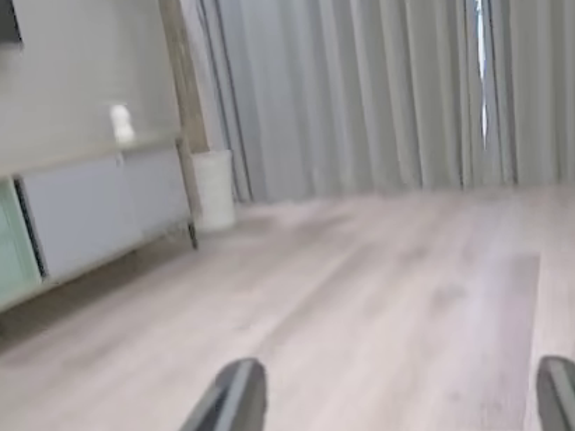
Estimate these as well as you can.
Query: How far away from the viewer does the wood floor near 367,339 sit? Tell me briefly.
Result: About 1.7 metres from the camera.
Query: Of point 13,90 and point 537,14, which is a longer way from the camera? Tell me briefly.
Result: I'd go with point 537,14.
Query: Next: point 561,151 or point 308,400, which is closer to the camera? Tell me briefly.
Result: point 308,400
